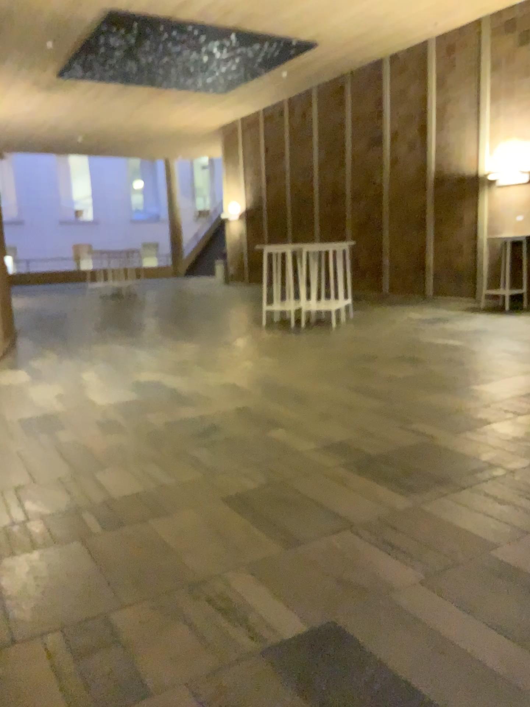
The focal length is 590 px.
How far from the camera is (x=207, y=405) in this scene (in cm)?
450

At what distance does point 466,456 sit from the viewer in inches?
129

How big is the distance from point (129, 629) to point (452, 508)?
1500 millimetres

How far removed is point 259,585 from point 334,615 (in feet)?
1.02

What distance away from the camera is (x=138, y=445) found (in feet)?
12.2

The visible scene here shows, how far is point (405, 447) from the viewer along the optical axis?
344 cm

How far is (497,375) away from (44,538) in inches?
146

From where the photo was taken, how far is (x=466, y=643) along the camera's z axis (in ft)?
5.77

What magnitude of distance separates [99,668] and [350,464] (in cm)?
181

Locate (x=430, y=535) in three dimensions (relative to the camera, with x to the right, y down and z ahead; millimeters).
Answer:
(683, 778, 2430)

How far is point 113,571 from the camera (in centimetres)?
224

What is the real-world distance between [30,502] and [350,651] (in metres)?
1.81

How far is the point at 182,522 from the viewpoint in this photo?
8.64 feet

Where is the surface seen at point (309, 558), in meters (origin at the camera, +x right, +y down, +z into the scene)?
(0.18, 0.82, 2.29)

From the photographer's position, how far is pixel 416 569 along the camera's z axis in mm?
2188

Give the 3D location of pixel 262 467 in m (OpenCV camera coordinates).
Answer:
(-0.01, 0.67, 3.27)

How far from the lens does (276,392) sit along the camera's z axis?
15.7ft

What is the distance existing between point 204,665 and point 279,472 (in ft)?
4.89
